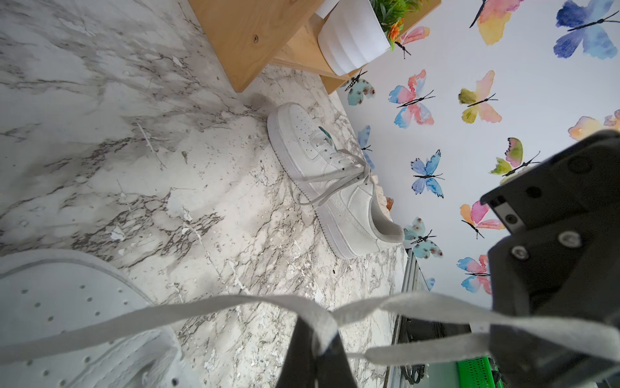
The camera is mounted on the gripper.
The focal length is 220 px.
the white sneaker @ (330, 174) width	112 millimeters
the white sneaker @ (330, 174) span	264 millimeters
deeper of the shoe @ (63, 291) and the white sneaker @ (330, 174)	The white sneaker
